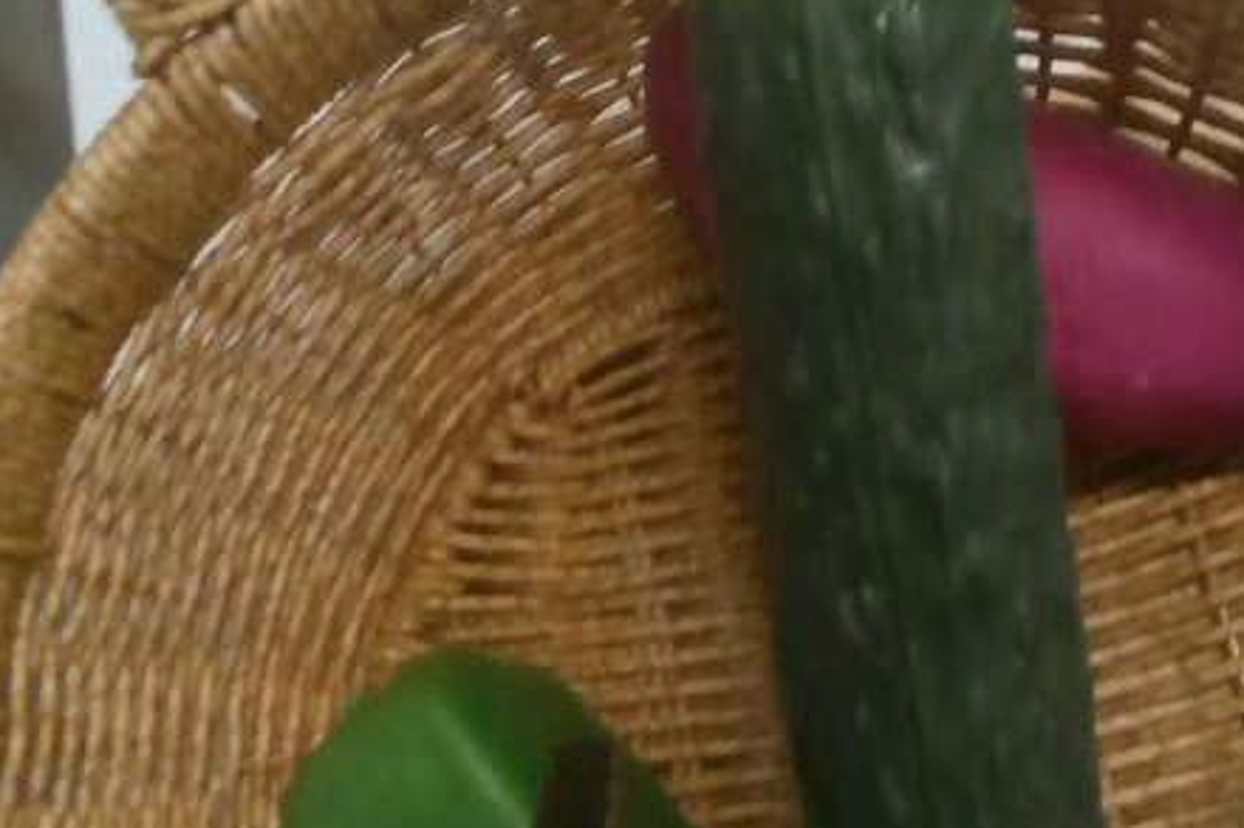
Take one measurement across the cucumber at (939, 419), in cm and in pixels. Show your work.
True size ≈ 3.3 cm
Edges: (761, 439), (1053, 407)
Size in the image = √((1053 − 761)² + (439 − 407)²) = 294 px
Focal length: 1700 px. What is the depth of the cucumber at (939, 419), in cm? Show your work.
Distance = focal length × true size / size in the image = 1700 × 3.3 / 294 = 19.1 cm
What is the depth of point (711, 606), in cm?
27.5
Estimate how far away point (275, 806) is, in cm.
28.6
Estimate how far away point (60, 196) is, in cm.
24.1
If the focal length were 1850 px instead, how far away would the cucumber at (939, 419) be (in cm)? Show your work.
Distance = focal length × true size / size in the image = 1850 × 3.3 / 294 = 20.8 cm
